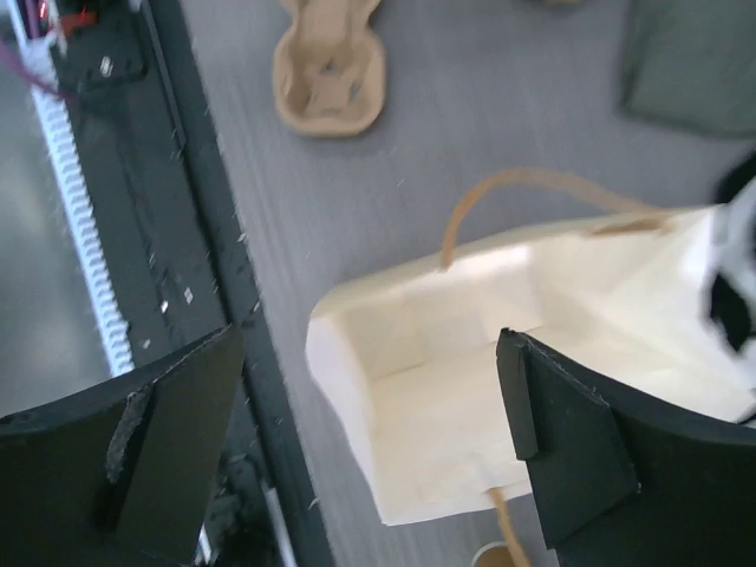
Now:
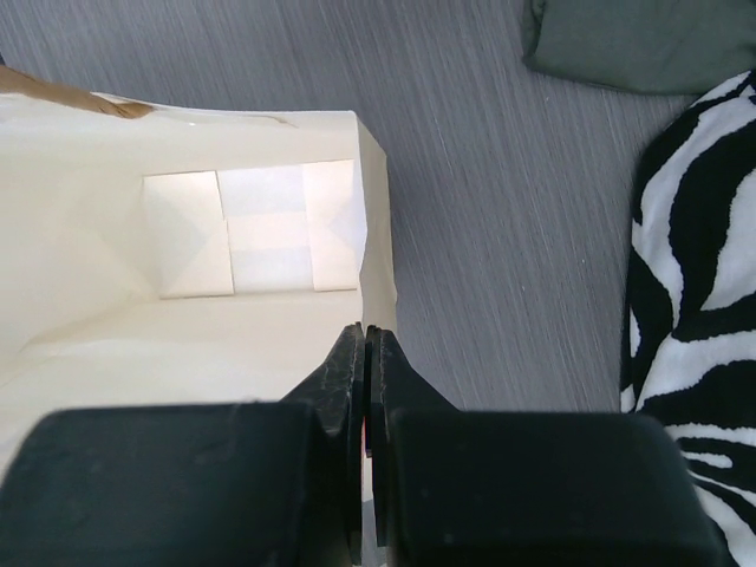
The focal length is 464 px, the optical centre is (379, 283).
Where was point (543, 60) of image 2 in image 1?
[637, 107]
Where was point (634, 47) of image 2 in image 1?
[715, 97]
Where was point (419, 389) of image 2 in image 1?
on the gripper
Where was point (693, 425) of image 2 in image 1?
out of view
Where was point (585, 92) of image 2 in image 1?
[670, 133]
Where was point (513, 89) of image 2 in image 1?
[610, 129]
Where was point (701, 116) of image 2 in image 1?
out of view
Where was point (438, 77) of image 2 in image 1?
[549, 118]
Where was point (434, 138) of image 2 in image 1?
[544, 168]
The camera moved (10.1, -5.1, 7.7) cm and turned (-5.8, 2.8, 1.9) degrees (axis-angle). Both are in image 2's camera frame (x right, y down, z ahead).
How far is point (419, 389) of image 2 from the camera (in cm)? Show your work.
Same point in image 1: it moves with the camera, so can't triangulate
Depth ≈ 9.3 cm
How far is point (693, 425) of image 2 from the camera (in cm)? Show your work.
Same point in image 1: out of view, so can't triangulate
Depth ≈ 37.3 cm
